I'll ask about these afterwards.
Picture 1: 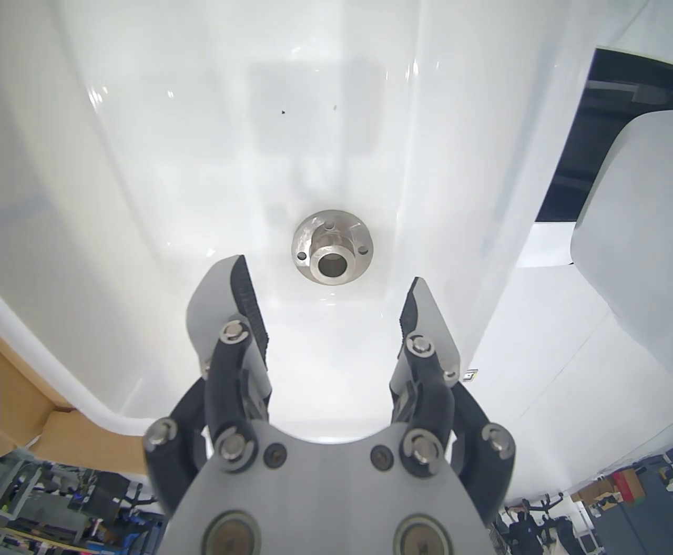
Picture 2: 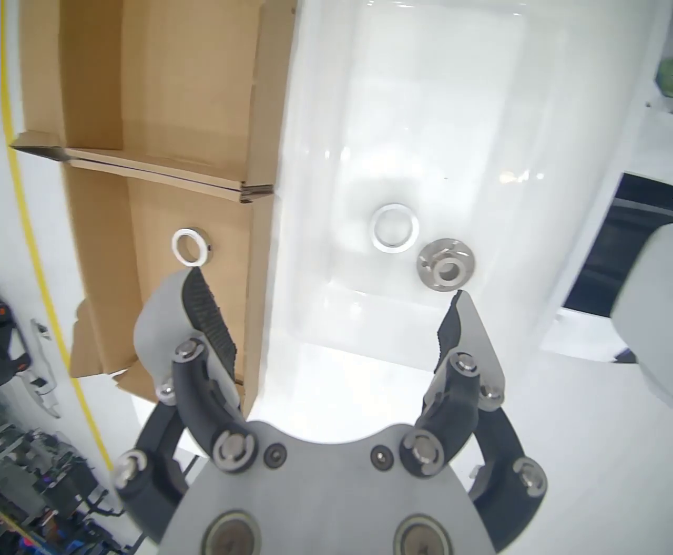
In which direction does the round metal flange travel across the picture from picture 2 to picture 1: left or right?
Left.
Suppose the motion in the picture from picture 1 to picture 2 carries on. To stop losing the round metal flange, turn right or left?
Right.
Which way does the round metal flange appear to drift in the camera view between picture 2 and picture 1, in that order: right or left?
Left.
